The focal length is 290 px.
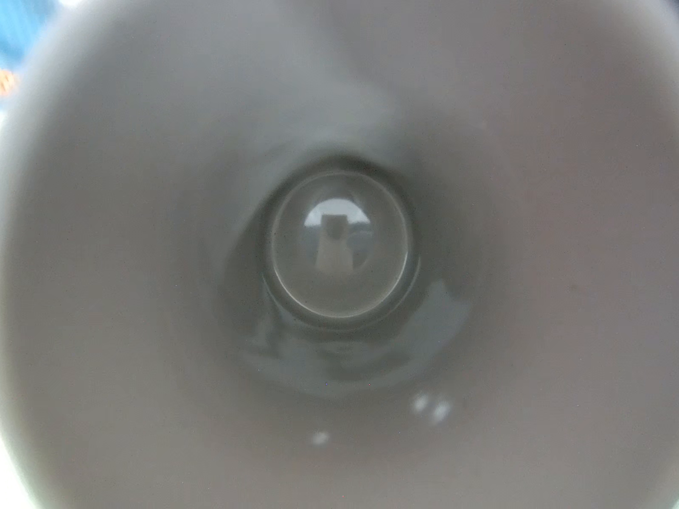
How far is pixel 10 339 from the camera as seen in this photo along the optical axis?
0.121 ft

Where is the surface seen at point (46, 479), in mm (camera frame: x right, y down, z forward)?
(-37, 27, 37)

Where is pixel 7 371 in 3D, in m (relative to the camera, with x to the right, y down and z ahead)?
(-0.042, 0.014, 0.037)

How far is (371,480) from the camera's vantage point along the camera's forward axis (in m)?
0.06

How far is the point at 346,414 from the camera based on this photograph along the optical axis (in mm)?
82

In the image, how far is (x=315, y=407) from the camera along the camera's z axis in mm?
98

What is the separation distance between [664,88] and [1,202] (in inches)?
3.64

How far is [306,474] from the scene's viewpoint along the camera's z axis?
74 millimetres

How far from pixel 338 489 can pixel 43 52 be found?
0.09 meters

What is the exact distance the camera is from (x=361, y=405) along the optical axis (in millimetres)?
94

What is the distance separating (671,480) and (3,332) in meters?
0.09

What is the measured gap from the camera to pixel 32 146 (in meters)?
0.04

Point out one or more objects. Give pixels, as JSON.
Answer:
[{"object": "grey cup", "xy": [336, 246]}]

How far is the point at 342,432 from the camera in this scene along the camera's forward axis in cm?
7.6
